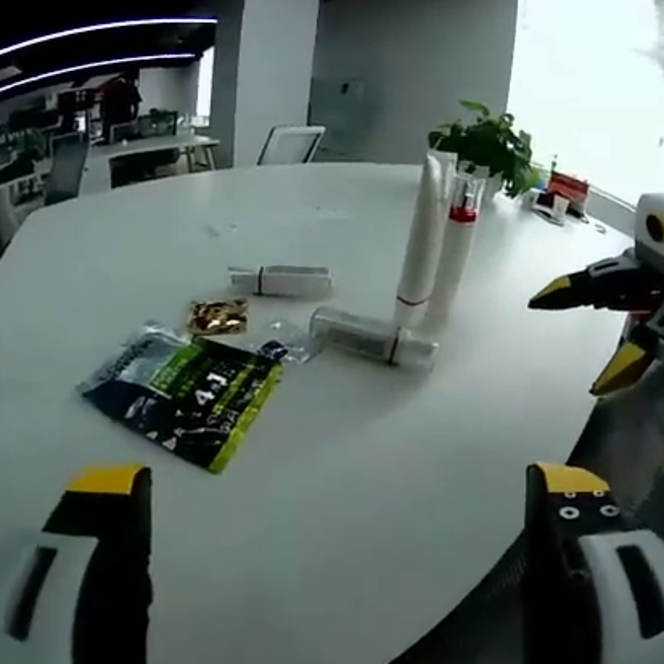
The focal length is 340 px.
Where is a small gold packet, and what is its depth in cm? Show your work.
Position in the image: (217, 315)
Opposite edges: (186, 320), (246, 315)
Size in the image = sqrt((246 - 186)^2 + (320 - 315)^2) = 60 px
Physical size: about 6.6 cm
Distance = focal length * physical size / size in the image = 340 * 6.6 / 60 = 37.4 cm
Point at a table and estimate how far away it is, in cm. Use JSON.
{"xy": [290, 479], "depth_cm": 21.1}
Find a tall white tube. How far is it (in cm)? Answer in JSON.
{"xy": [420, 245], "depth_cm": 31.0}
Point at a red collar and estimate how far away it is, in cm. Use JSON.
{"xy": [463, 214], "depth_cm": 32.4}
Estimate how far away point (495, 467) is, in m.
0.224
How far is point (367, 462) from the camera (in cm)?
22.8
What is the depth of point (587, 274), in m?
0.250
